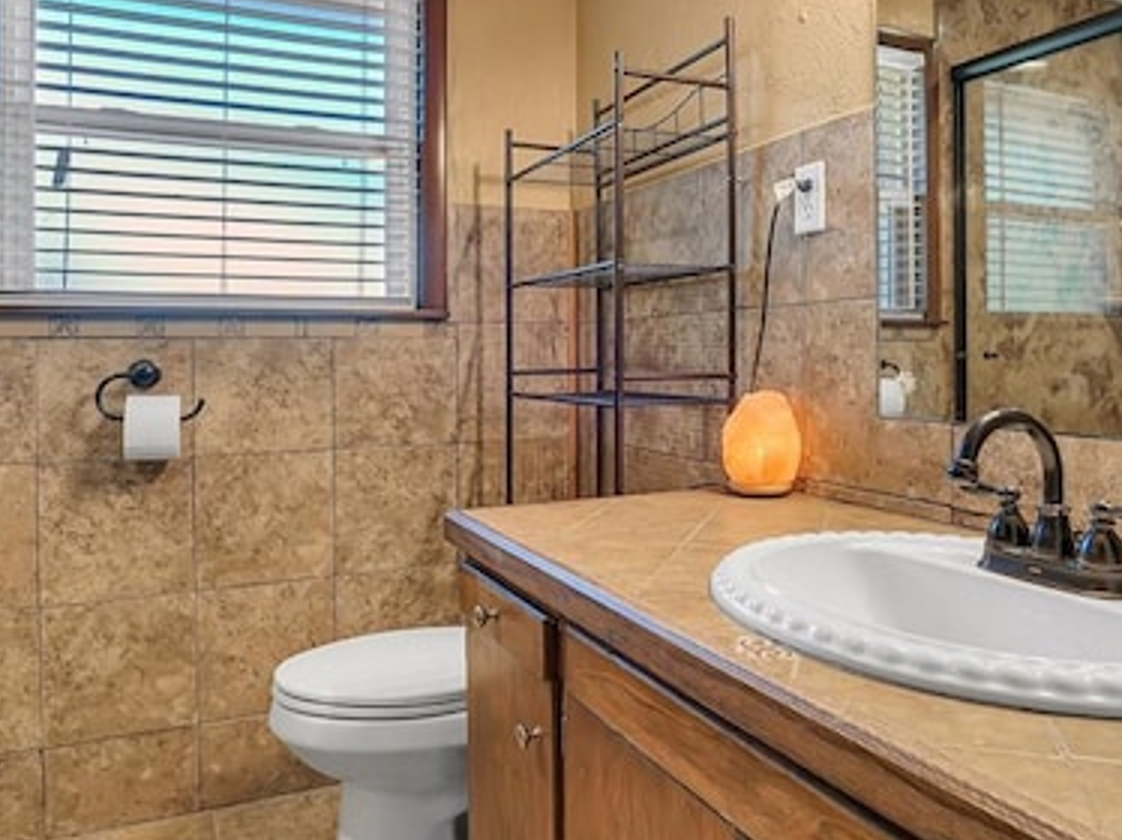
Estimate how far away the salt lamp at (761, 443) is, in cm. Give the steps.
Edges: (761, 389), (761, 497)
Real size ≈ 18.2 cm
Size in pixels = 497 - 389 = 108 px
Focal length ≈ 890 px
Depth = focal length × real size / size in pixels = 890 × 18.2 / 108 = 150.0 cm
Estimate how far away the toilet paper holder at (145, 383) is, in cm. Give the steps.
Edges: (92, 399), (205, 398)
Real size ≈ 24.3 cm
Size in pixels = √((205 - 92)² + (399 - 398)²) = 113 px
Depth = focal length × real size / size in pixels = 890 × 24.3 / 113 = 191.4 cm
